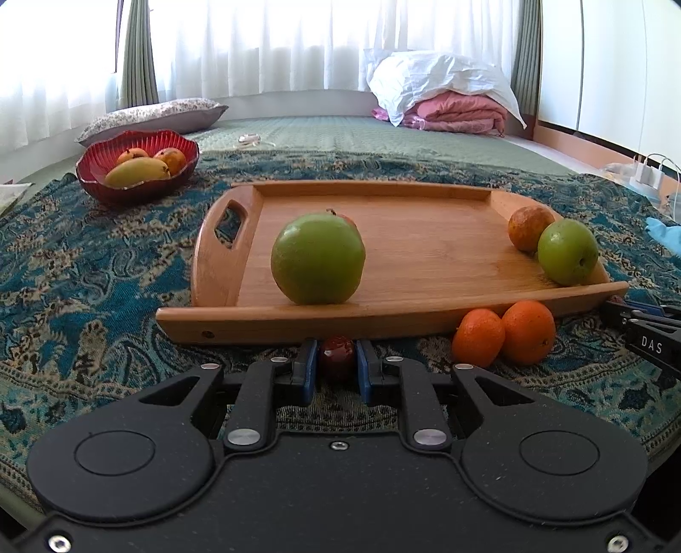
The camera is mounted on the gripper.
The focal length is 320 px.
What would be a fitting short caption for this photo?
Gripper reaching toward assorted fruit

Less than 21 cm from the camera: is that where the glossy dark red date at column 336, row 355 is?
yep

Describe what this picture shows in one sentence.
A black gripper faces a wooden tray with green and orange fruit on a patterned cloth, with a red bowl of fruit, bedding and curtained windows behind.

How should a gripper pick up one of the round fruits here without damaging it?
Grip it gently around the sides

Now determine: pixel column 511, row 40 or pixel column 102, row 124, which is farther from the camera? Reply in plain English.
Probably pixel column 511, row 40.

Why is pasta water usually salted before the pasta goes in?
Salting the water seasons the pasta as it cooks.

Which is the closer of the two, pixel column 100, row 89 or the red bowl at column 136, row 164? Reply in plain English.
The red bowl at column 136, row 164 is closer.

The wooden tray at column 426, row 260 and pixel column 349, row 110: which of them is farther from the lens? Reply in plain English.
I'd go with pixel column 349, row 110.

